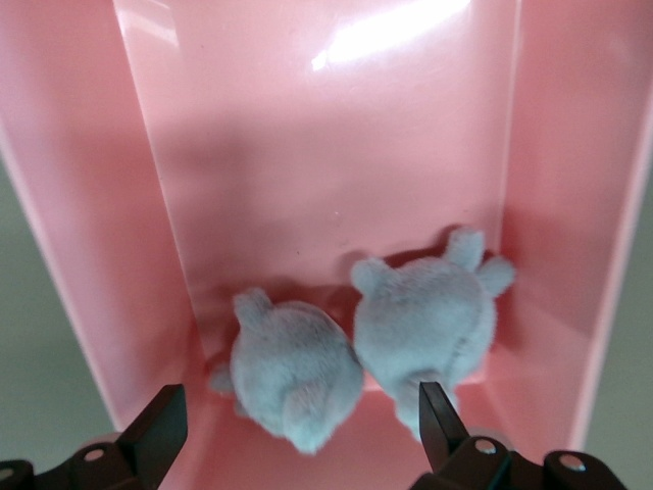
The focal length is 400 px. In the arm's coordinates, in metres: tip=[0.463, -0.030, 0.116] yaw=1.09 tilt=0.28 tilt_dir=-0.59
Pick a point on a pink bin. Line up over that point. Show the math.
Pink bin: pixel (202, 150)
Spot straight below the gripper: (316, 266)
Offset right in the picture ~ -0.068 m
Offset up in the picture ~ 0.080 m
Picture right, in the arm's axes = (cos(yaw), sin(yaw)) = (cos(1.09), sin(1.09)) = (0.462, 0.887)
Picture up, in the arm's axes = (-sin(yaw), cos(yaw)) = (-0.887, 0.462)
Move = offset right * picture right + offset up * picture up = -0.068 * (0.462, 0.887) + 0.080 * (-0.887, 0.462) = (-0.102, -0.023) m
Target = tip + move = (0.463, -0.030) + (-0.102, -0.023) = (0.361, -0.053) m
Distance to move = sqrt((-0.102)**2 + (-0.023)**2) = 0.105 m
Lined up before the move (within 0.02 m)? 0.105 >= 0.02, so no
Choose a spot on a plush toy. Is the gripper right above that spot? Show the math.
Plush toy: pixel (424, 321)
Spot straight below the gripper: (316, 266)
Offset right in the picture ~ 0.063 m
Offset up in the picture ~ -0.004 m
Picture right, in the arm's axes = (cos(yaw), sin(yaw)) = (cos(1.09), sin(1.09)) = (0.462, 0.887)
Picture up, in the arm's axes = (-sin(yaw), cos(yaw)) = (-0.887, 0.462)
Move = offset right * picture right + offset up * picture up = 0.063 * (0.462, 0.887) + (-0.004) * (-0.887, 0.462) = (0.033, 0.054) m
Target = tip + move = (0.463, -0.030) + (0.033, 0.054) = (0.496, 0.024) m
Distance to move = sqrt(0.033**2 + 0.054**2) = 0.063 m
Lined up (within 0.02 m)? 0.063 >= 0.02, so no
